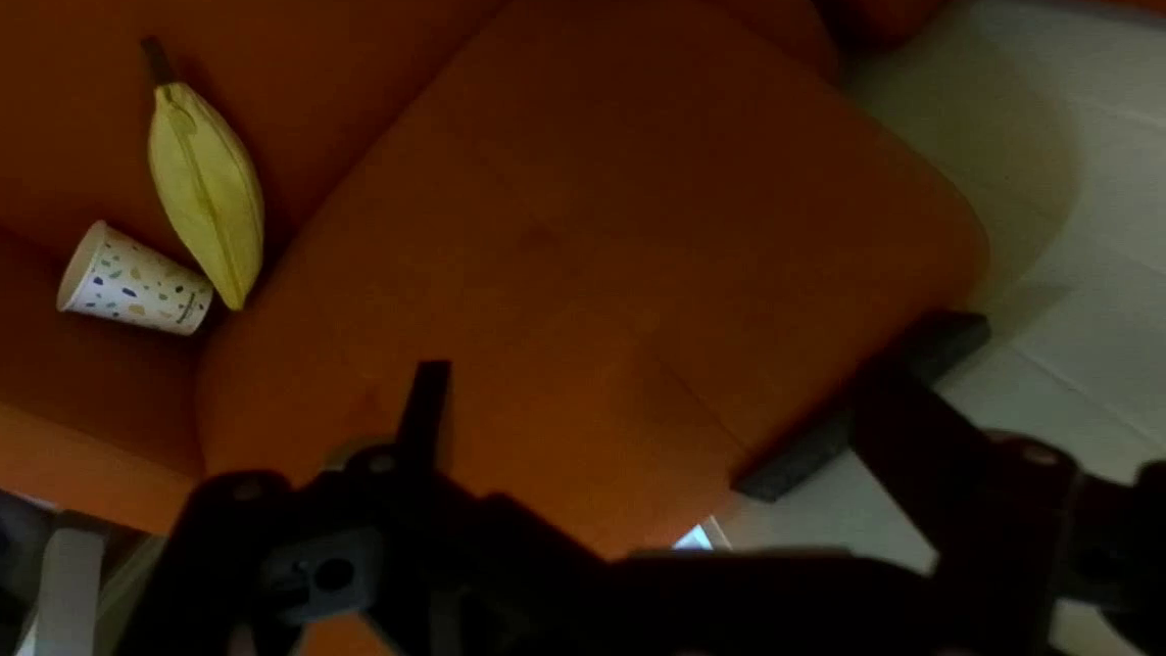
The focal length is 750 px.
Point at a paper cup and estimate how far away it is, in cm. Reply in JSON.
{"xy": [125, 284], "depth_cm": 69.0}
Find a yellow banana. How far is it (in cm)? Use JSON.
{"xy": [206, 182], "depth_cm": 68.3}
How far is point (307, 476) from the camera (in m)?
0.585
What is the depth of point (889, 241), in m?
0.442
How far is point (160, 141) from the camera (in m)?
0.660
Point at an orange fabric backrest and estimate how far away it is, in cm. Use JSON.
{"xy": [310, 13], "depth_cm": 67.4}
